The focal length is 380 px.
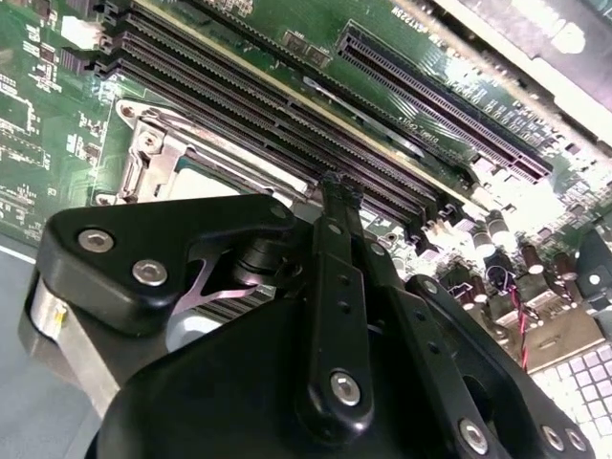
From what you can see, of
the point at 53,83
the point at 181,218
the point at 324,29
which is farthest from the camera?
the point at 53,83

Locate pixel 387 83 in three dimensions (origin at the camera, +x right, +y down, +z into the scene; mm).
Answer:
(27, -46, 122)

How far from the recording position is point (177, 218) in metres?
0.09

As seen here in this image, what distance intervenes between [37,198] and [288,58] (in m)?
0.15

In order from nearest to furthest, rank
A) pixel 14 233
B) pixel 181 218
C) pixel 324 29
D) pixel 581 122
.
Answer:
pixel 581 122 < pixel 181 218 < pixel 324 29 < pixel 14 233

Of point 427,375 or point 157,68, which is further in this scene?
point 157,68

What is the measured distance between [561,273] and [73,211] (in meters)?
0.19

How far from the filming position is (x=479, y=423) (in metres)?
0.07

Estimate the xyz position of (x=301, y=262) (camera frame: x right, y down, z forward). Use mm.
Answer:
(-1, 10, 110)

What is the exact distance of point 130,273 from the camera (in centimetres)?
7.0

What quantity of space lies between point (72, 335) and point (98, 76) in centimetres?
9.5

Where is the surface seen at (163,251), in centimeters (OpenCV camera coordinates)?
(-2.9, 0.5, 7.8)

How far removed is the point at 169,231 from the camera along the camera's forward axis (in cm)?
8.4

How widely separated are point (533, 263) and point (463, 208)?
0.158 feet

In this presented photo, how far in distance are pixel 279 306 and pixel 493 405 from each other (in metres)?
0.06

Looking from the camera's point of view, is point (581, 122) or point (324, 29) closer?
point (581, 122)

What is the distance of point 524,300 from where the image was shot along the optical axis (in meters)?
0.18

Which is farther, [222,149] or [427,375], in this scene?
[222,149]

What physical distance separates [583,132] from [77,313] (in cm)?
9.7

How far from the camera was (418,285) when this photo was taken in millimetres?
116

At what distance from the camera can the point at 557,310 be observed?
0.576ft

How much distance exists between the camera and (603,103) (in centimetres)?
6.2

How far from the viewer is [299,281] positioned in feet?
0.35
